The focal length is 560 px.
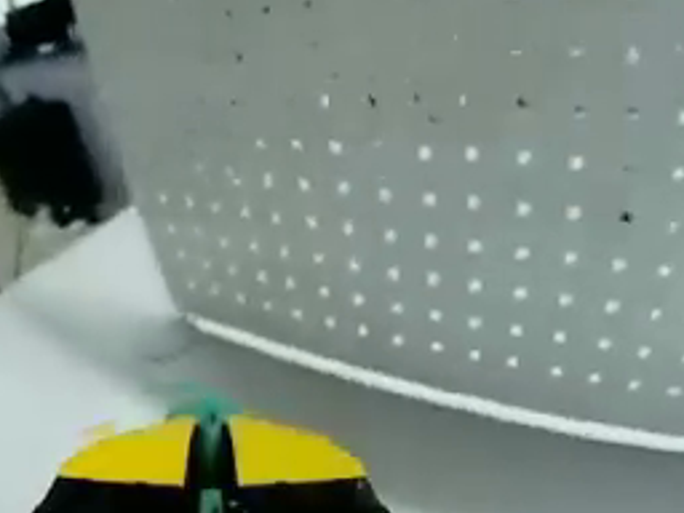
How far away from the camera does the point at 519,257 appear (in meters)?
0.287

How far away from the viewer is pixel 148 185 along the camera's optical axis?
40.6 cm

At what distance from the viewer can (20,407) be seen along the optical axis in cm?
40.4

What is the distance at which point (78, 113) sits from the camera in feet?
7.822

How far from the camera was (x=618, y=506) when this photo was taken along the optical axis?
28.0 cm

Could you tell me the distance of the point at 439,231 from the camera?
302 mm

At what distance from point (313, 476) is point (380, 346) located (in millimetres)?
288

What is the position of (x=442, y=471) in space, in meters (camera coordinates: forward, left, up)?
(0.330, -0.066, -0.133)

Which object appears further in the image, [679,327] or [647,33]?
[679,327]

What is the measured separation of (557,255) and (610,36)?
112 mm

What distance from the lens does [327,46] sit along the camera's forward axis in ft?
0.883

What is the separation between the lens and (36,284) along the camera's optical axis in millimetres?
565

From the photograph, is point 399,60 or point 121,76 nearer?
point 399,60

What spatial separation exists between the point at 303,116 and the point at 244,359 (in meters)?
0.217

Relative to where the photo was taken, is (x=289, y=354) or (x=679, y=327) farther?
(x=289, y=354)

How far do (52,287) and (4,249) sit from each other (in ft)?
7.592

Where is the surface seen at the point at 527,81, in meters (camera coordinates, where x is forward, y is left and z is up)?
(0.233, -0.085, 0.072)

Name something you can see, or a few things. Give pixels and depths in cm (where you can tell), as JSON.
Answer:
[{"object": "white pegboard mounting plate", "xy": [546, 108], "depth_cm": 23.5}, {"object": "small green hook", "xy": [204, 423]}]
